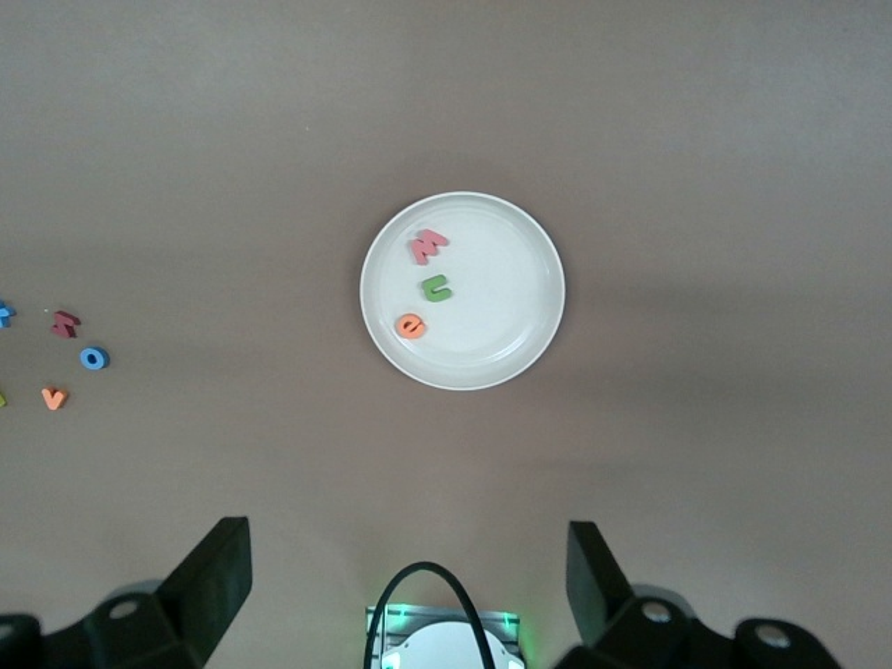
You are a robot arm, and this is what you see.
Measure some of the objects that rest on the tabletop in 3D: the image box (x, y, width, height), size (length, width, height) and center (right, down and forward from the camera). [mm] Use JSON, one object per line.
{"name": "white plate", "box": [361, 192, 203, 198], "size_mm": [194, 193, 19], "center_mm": [16, -39, 539]}

